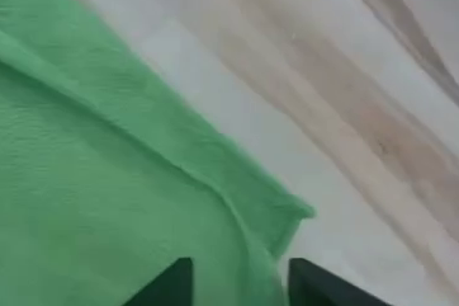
end effector tip to the green towel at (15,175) distance: 88 millimetres
